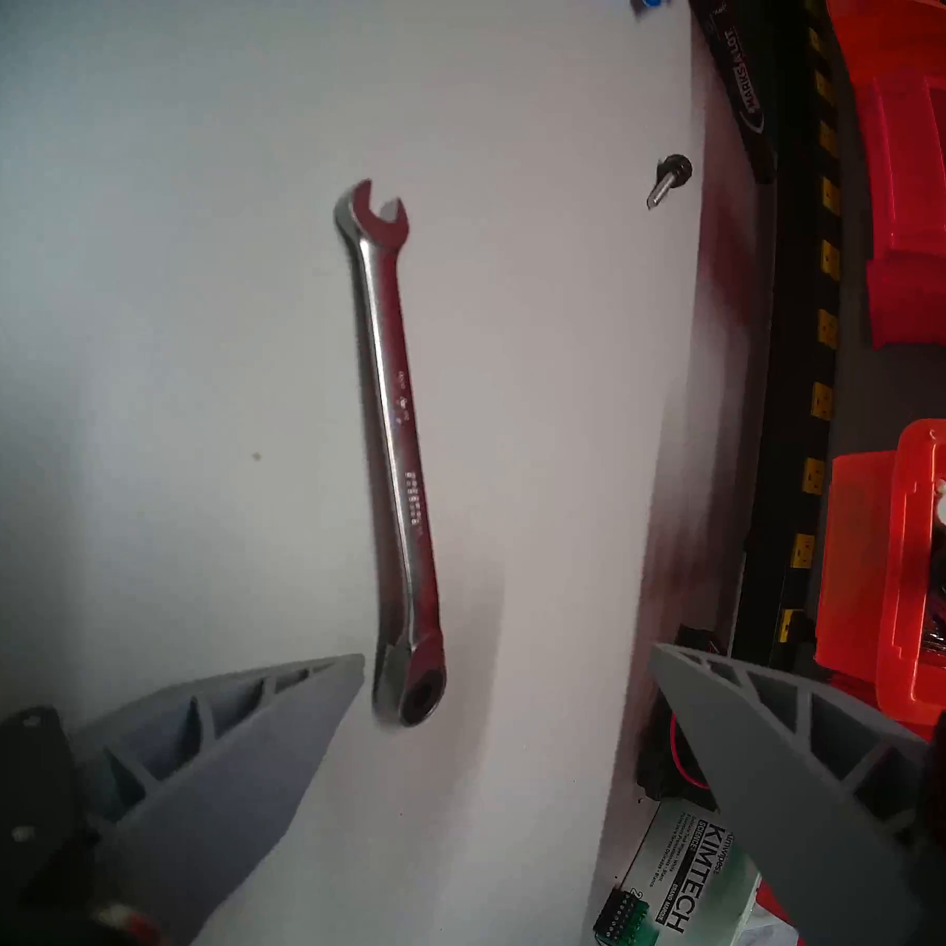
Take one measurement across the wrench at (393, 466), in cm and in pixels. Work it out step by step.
True size ≈ 12.8 cm
Endpoints: (369, 180), (416, 723)
Apparent size = √((416 - 369)² + (723 - 180)²) = 545 px
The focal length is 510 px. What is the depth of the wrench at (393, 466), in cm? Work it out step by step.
Depth = focal length × true size / apparent size = 510 × 12.8 / 545 = 12.0 cm
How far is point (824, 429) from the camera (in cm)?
42.1
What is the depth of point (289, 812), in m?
0.08
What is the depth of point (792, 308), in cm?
41.4
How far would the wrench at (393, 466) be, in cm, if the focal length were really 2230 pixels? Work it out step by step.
Depth = focal length × true size / apparent size = 2230 × 12.8 / 545 = 52.4 cm
